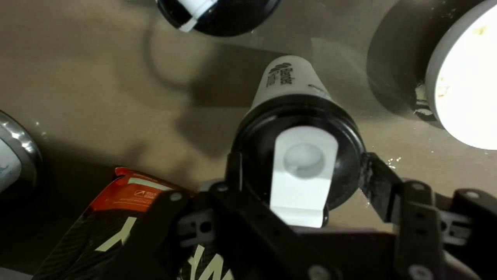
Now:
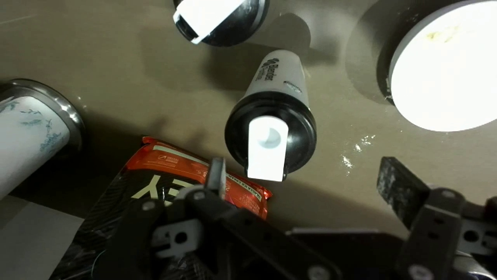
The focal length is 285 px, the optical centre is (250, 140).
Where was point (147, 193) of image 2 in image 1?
[118, 242]
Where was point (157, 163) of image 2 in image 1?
[133, 200]
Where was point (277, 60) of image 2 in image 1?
[289, 64]
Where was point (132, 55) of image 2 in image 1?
[103, 65]
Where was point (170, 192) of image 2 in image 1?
hidden
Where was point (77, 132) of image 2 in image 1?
[31, 165]
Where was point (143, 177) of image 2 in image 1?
[114, 221]
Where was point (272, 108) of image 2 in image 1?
[303, 117]
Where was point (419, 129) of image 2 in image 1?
[455, 148]
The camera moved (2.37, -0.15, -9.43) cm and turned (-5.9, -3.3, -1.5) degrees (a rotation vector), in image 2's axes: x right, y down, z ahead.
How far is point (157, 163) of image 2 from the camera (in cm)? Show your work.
In image 1: (133, 200)
Lens distortion: small
With the camera's turn undone = (133, 200) rotated by (5.9, 3.3, 1.5) degrees = (152, 166)
Shift in x = 152 - 157 = -5 px, too small to triangulate
Depth ≈ 50.2 cm
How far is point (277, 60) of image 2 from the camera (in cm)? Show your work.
In image 1: (289, 64)
Lens distortion: small
With the camera's turn undone = (289, 64) rotated by (5.9, 3.3, 1.5) degrees = (310, 32)
Shift in x = 310 - 277 = 33 px
Pixels from centre = 310 - 250 = 60 px
Depth = (focal length · move right - pixels from centre · move ahead) / shift = (285 · 2.37 - 60 · (-9.43)) / 33 = (675.45 - (-565.8)) / 33 = 1241.25 / 33 = 37.6 cm
